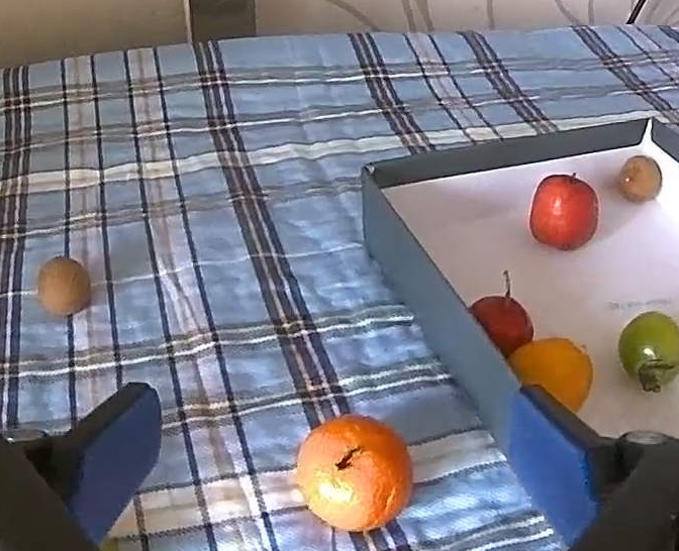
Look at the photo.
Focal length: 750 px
> I'm wondering how far the tangerine near 354,473 is from the spot at pixel 255,319. In mm, please. It may not be in the frame, in which case answer "missing".
106mm
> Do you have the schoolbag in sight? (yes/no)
no
